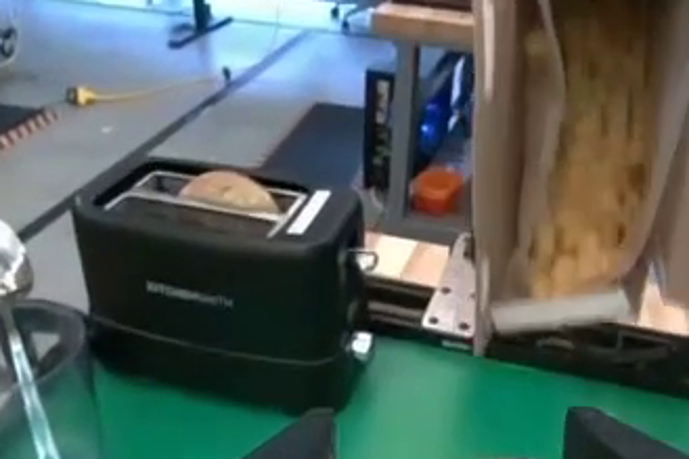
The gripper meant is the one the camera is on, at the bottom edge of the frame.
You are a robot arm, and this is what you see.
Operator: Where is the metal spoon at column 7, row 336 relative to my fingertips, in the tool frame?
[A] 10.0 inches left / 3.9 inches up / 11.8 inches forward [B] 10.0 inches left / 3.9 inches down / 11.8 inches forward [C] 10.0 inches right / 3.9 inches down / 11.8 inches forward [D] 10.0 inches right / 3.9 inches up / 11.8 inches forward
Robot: B
